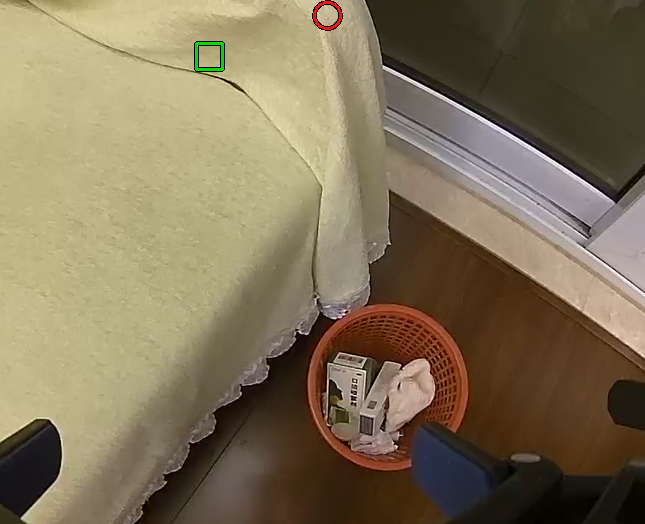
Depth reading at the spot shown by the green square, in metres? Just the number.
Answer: 0.481
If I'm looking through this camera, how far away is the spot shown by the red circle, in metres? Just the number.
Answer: 0.382
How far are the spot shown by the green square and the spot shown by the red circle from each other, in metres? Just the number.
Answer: 0.148
